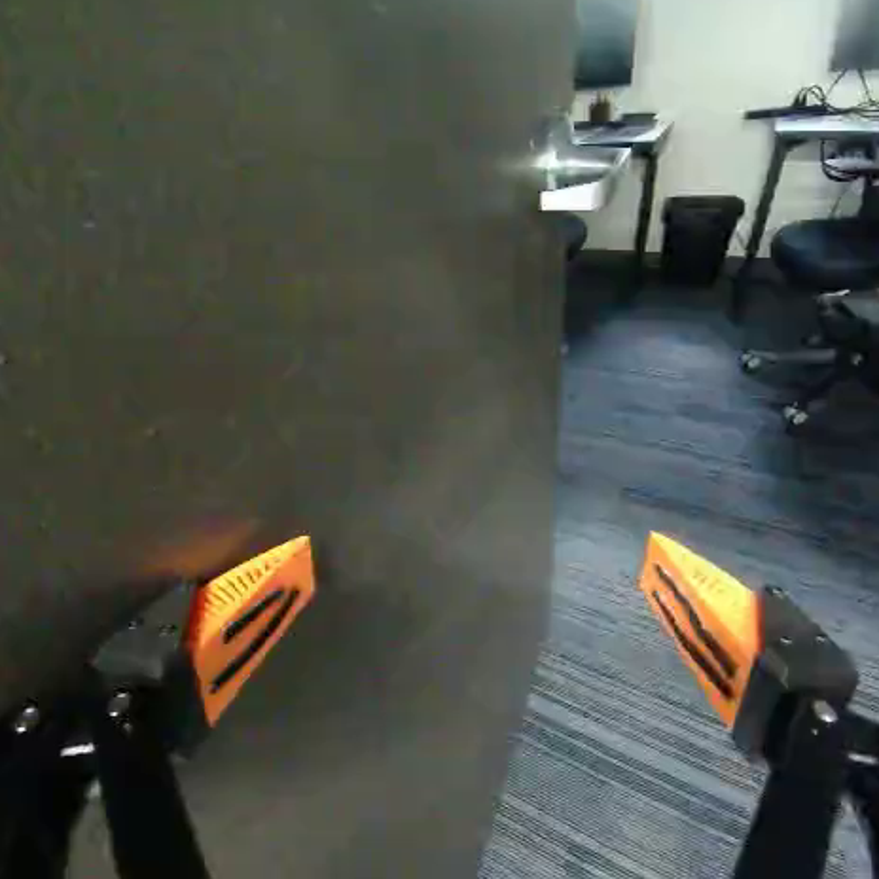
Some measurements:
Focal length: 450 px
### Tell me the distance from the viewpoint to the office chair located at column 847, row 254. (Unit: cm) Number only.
129.4

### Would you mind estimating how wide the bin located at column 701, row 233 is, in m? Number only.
0.319

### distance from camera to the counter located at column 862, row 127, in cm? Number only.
162.5

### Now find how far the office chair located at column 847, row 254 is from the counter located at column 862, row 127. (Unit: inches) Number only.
31.1

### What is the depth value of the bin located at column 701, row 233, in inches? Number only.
88.3

